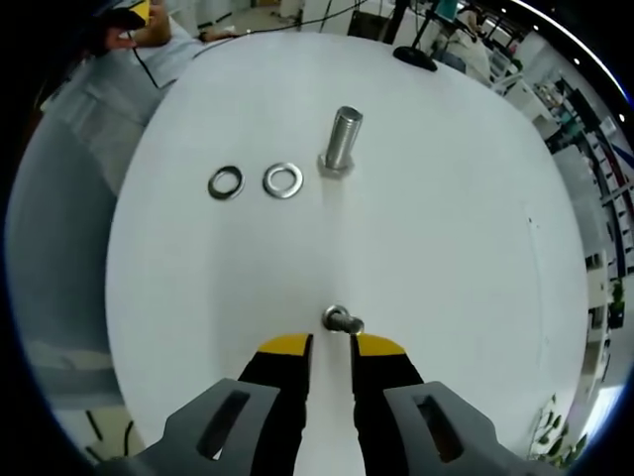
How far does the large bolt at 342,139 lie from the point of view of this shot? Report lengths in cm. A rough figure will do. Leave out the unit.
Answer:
14
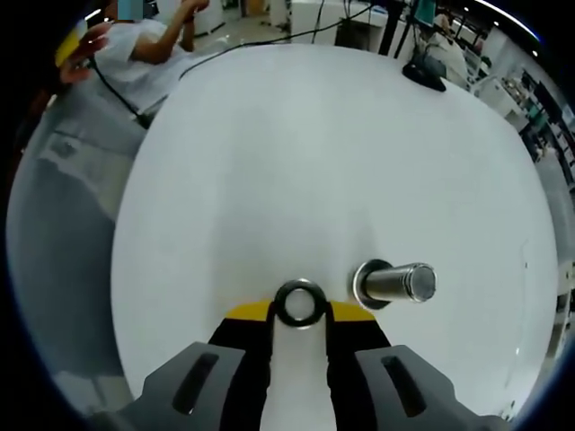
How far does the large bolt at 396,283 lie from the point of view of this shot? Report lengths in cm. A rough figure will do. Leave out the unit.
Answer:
7
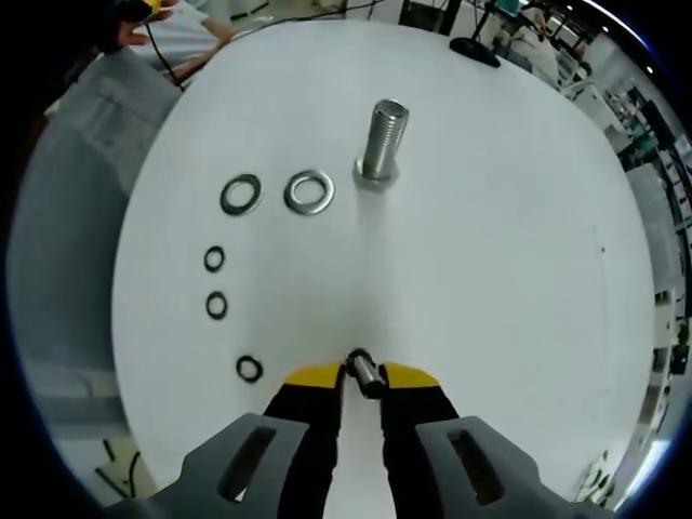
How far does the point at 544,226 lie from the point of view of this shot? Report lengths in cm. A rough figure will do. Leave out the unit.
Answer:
17
